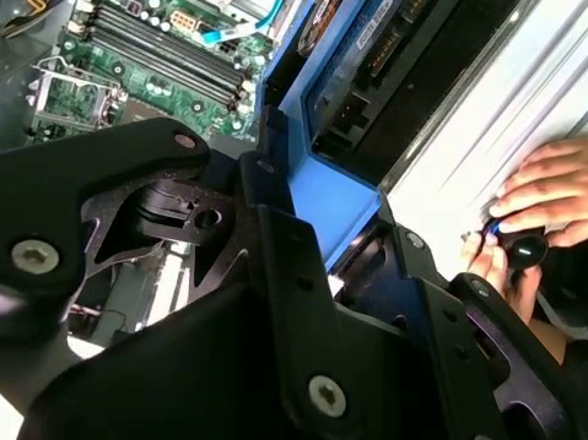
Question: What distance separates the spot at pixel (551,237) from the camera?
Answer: About 499 mm.

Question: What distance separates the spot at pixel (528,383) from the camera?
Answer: About 103 mm.

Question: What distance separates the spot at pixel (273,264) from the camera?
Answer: About 84 mm.

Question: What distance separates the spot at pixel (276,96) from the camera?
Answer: About 199 mm.

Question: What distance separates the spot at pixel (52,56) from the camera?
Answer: About 405 mm.

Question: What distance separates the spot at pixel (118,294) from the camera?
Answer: About 429 mm.

